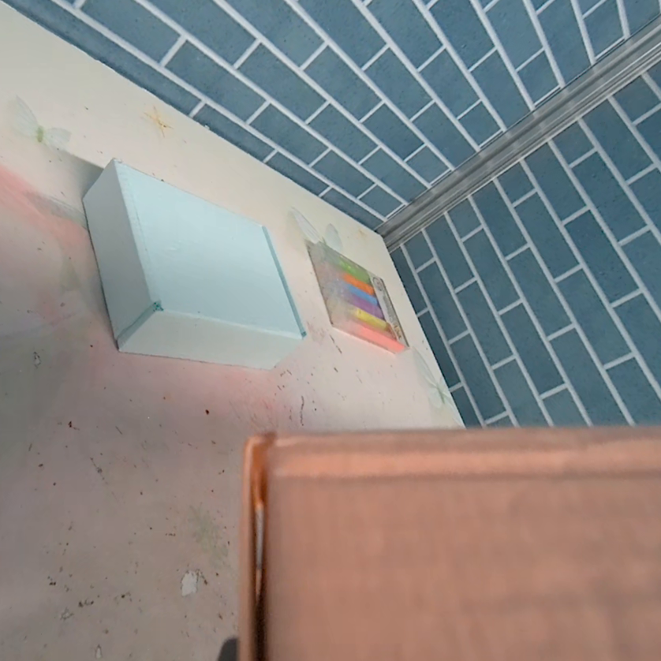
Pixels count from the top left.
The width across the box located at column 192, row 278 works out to 0.165 m.
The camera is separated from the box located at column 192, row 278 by 0.341 m.
